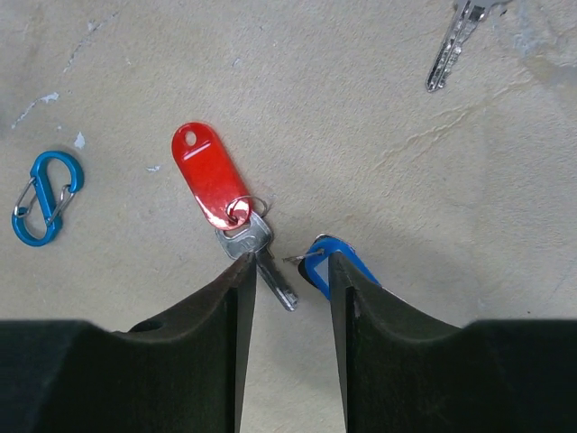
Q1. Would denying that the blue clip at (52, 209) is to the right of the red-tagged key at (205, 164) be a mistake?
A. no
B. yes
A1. A. no

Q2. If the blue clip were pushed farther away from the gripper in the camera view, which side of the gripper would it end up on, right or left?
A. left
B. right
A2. A. left

